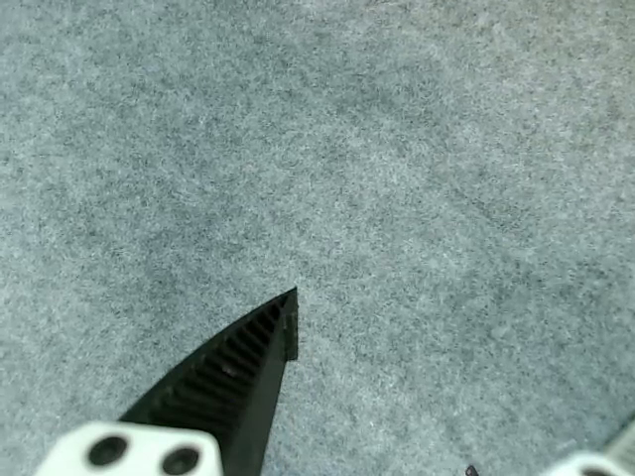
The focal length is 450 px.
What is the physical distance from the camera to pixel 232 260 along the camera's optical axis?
225 millimetres

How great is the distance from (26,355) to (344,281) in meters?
0.164

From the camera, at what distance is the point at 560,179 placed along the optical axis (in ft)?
0.723

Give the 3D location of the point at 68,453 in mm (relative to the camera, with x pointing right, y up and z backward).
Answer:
(-38, -33, -69)

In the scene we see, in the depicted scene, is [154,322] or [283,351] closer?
[283,351]

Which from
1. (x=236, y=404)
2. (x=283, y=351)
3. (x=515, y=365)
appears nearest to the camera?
(x=236, y=404)

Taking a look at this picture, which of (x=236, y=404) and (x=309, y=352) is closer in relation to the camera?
(x=236, y=404)

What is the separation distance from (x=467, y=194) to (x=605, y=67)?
0.094 metres

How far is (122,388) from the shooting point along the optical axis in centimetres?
22.2

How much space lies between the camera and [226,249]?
225mm

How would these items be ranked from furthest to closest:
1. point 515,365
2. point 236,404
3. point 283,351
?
point 515,365 → point 283,351 → point 236,404

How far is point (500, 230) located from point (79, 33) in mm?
240

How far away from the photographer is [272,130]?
0.229 meters

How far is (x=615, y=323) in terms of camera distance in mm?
214

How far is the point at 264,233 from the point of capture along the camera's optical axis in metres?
0.225

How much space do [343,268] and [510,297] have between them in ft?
0.267

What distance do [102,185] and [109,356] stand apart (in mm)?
86

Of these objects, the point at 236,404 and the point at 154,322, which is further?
the point at 154,322

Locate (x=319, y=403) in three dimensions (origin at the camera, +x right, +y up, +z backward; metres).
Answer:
(0.001, -0.079, -0.218)

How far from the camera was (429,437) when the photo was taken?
21.4 cm

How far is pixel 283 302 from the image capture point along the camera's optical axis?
5.14 inches

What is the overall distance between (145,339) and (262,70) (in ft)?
0.487

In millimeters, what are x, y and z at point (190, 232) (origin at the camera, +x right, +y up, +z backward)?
(-64, 3, -227)
